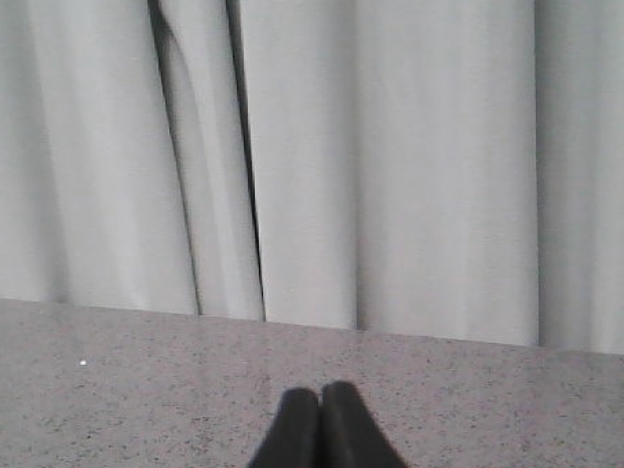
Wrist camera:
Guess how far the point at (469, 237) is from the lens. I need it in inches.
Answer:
Roughly 23.5 in.
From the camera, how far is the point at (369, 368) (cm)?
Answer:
It's about 57.4 cm away.
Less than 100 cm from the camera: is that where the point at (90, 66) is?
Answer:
yes
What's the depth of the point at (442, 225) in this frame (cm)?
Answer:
Depth: 61.2 cm.
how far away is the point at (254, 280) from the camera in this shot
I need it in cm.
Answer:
Estimated at 68.0 cm.
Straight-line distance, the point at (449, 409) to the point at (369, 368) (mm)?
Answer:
Somewhere around 90 mm.
